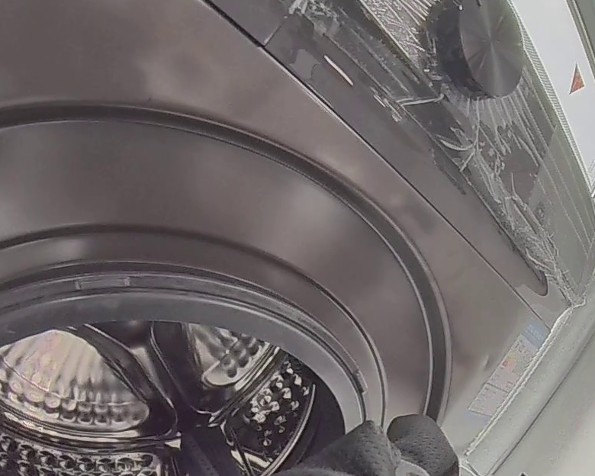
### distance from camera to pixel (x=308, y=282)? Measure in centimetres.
21.2

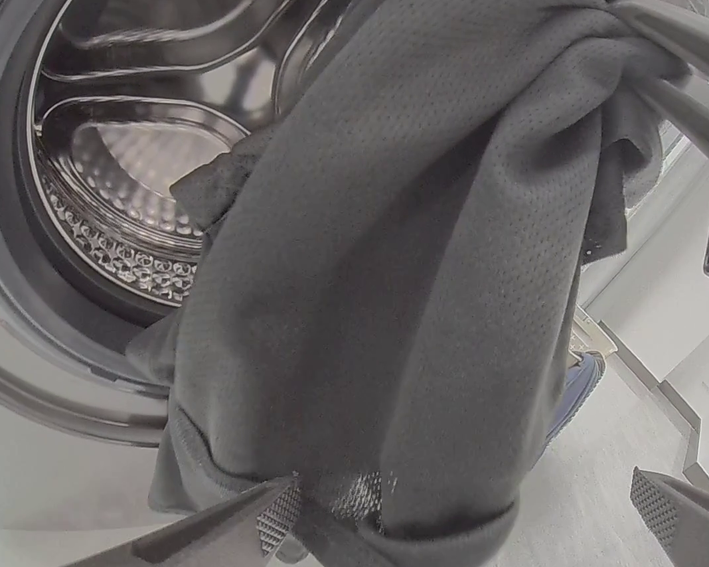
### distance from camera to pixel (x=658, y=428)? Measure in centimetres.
126.5

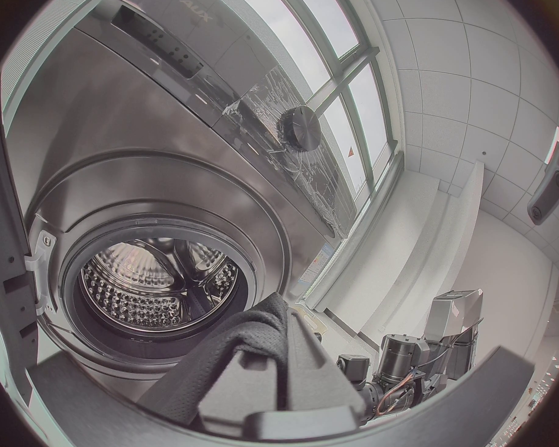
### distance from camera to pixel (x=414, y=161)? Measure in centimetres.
200.3

